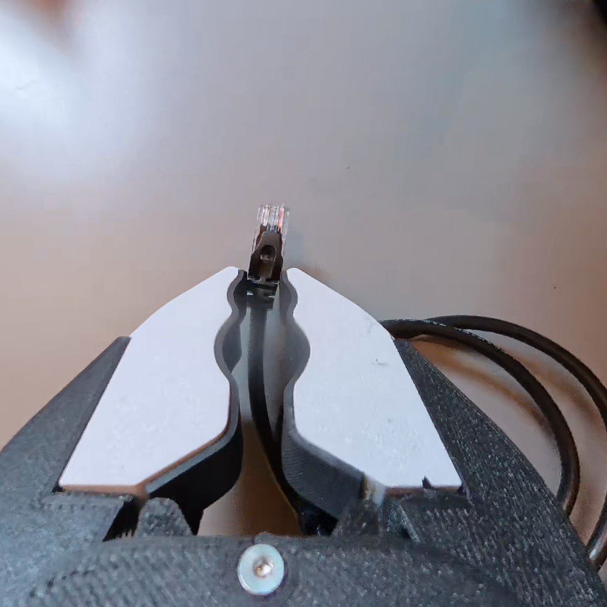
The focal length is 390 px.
Which object, pixel (404, 191) or pixel (104, 343), has more distance to the camera? pixel (404, 191)
Seen from the camera, which is farther off, pixel (45, 411) or pixel (496, 346)? pixel (496, 346)
Please estimate how far pixel (74, 186) lies from pixel (526, 263). In millimeters, please. 199
How far does the camera sit from pixel (74, 186)? In millimeters, please. 154
